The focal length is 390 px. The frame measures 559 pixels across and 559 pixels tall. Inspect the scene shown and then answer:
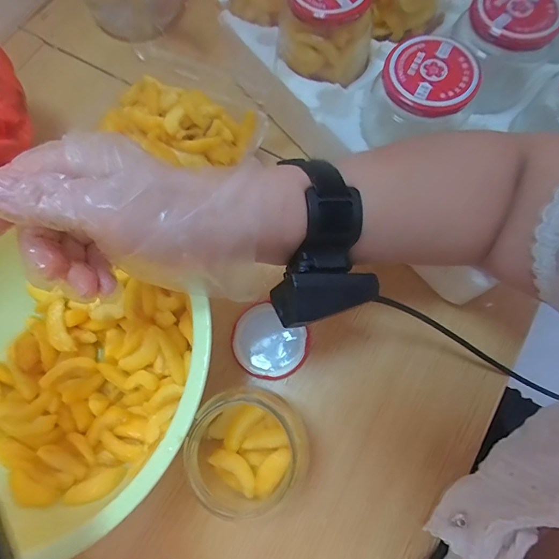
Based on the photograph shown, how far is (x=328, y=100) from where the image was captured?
0.36 metres

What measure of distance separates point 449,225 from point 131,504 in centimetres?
26.8

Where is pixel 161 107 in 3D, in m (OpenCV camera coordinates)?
(-0.117, -0.170, 0.388)

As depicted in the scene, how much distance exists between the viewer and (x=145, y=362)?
332 mm

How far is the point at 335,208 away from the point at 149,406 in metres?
0.21

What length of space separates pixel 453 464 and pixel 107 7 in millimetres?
617

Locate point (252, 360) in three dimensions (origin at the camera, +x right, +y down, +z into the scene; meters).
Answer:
(-0.024, 0.075, 0.361)

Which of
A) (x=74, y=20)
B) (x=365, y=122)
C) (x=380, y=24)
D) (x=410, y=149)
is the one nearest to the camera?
(x=410, y=149)

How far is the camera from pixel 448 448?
34.0cm

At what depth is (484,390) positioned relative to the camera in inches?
13.48

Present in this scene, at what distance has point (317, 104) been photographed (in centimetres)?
36.4

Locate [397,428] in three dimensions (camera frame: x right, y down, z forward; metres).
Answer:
(0.105, 0.133, 0.351)

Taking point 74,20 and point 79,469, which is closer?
point 79,469

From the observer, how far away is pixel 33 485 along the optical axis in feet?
0.97

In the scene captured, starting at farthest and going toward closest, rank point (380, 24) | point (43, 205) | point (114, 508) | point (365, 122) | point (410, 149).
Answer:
point (380, 24)
point (365, 122)
point (410, 149)
point (114, 508)
point (43, 205)

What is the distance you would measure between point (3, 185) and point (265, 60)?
0.926ft

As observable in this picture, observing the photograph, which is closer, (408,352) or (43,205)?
(43,205)

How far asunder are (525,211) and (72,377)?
37.4 cm

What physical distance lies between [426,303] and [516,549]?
20.6cm

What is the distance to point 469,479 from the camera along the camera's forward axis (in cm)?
28.7

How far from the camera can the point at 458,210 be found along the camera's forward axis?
0.898 ft

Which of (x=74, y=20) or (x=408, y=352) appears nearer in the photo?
(x=408, y=352)

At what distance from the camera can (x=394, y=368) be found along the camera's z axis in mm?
358
